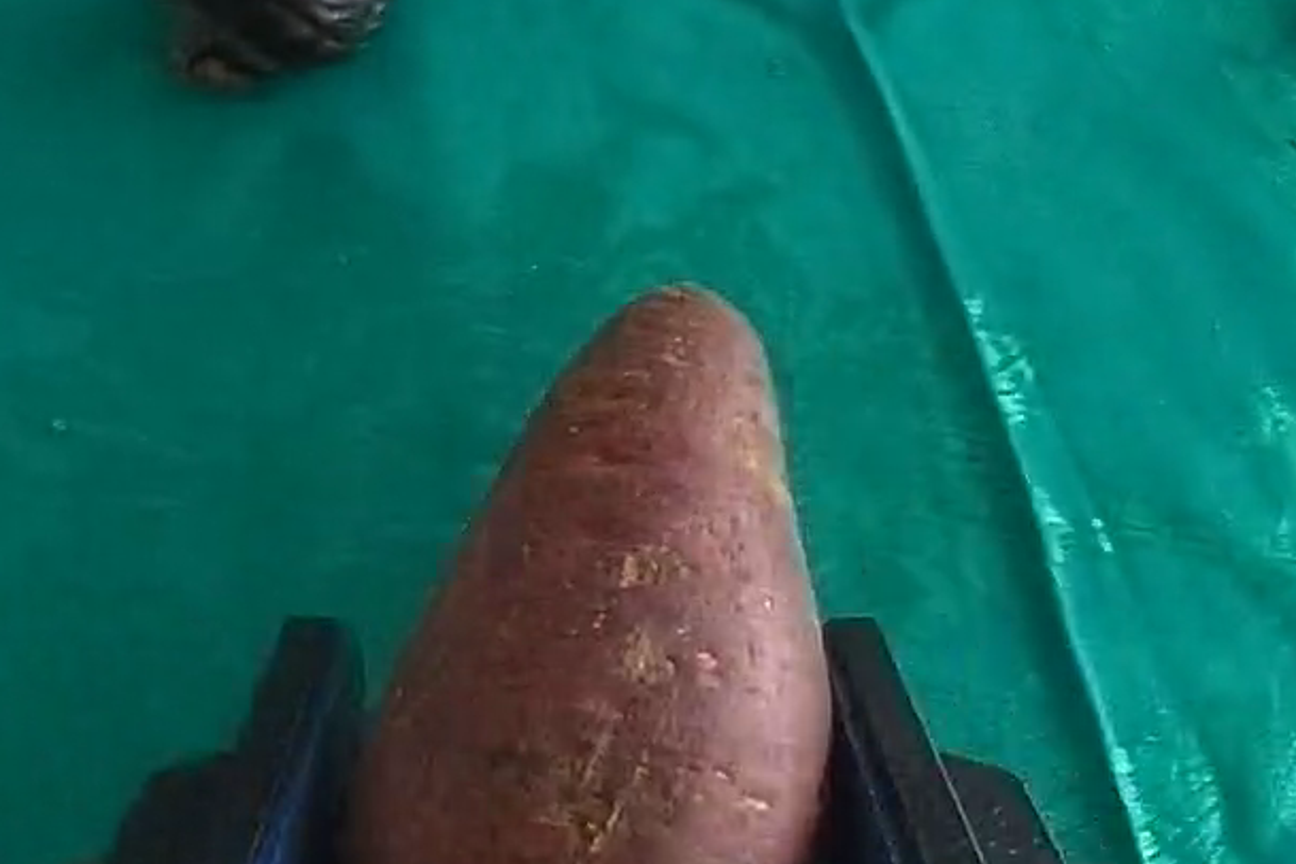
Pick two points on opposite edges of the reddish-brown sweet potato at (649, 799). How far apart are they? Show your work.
Real size ~ 3.4 cm
Edges: (370, 738), (826, 838)
Size in the image = sqrt((826 - 370)**2 + (838 - 738)**2) = 467 px
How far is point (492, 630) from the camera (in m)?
0.095
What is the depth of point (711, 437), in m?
0.110
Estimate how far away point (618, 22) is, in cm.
20.0
